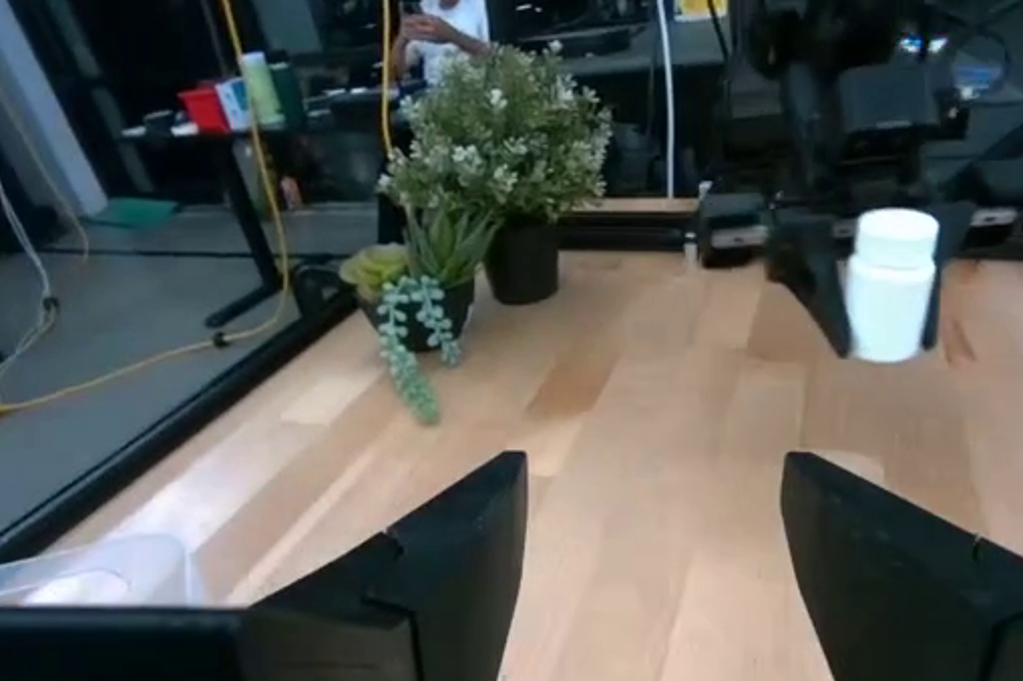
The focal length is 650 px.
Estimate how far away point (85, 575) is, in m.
0.272
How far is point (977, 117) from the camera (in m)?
0.881
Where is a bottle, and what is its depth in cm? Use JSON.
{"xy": [889, 264], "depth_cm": 31.5}
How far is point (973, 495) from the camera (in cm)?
35.2
